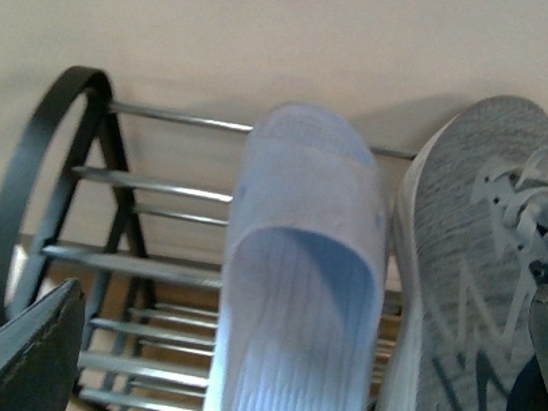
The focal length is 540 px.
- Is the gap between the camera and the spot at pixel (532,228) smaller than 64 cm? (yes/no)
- yes
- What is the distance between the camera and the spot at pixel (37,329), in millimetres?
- 82 mm
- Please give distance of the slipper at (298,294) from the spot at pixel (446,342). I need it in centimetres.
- 8.9 cm
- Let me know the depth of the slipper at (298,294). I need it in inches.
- 12.5 in
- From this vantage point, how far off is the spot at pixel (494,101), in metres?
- 0.347 m
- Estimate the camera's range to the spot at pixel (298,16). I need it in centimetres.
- 34.1 cm
